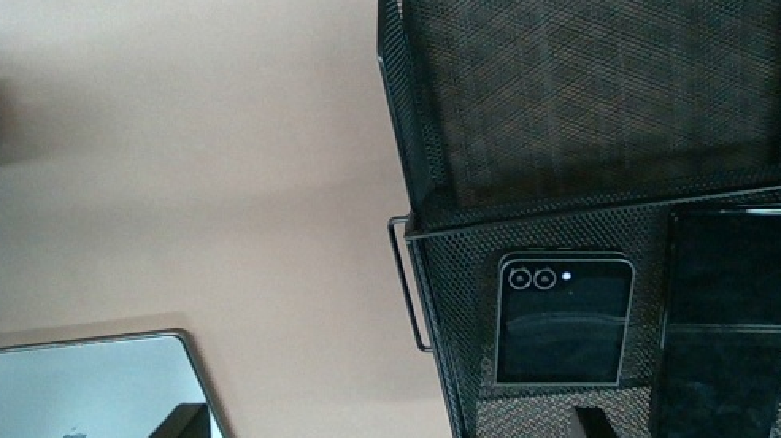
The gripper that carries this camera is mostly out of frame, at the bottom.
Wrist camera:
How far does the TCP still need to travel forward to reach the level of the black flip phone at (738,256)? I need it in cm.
15.4 cm from the fingertips.
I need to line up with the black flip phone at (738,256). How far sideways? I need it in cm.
Estimate: 16.8 cm right.
